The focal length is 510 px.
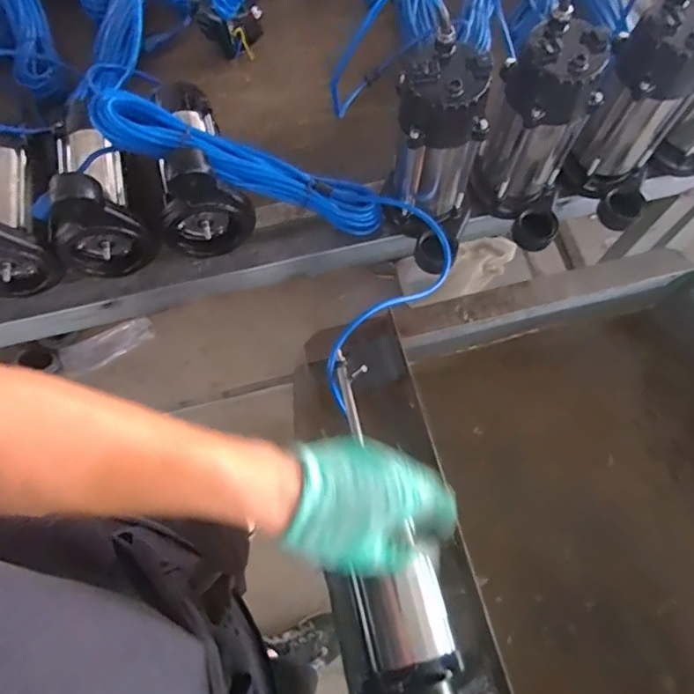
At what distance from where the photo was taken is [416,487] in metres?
0.386

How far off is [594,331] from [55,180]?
748 millimetres

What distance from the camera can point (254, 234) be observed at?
2.381 feet

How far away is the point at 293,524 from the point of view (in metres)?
0.351

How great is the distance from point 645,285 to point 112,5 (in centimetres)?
93.4

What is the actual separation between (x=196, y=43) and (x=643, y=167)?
739 millimetres

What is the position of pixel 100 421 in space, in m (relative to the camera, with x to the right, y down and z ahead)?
(-0.160, 0.048, 0.332)

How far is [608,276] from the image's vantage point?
685mm

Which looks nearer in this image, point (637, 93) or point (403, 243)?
point (637, 93)

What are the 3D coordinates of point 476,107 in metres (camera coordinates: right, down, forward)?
(0.135, -0.250, 0.531)

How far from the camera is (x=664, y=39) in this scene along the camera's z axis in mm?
518

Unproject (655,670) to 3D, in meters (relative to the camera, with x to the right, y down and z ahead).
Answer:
(0.382, 0.401, 0.630)

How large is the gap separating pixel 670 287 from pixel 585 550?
1.269 ft

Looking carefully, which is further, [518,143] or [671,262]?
[671,262]

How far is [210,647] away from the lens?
364 mm

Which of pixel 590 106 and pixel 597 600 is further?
pixel 597 600

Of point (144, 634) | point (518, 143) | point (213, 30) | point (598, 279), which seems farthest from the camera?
point (213, 30)

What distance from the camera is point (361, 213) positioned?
2.242ft

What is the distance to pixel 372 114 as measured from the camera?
0.811 metres

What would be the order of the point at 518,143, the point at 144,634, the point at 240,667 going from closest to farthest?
the point at 144,634, the point at 240,667, the point at 518,143

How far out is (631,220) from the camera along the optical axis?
27.17 inches

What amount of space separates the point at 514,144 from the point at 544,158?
1.74 inches

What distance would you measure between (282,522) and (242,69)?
78.7 centimetres
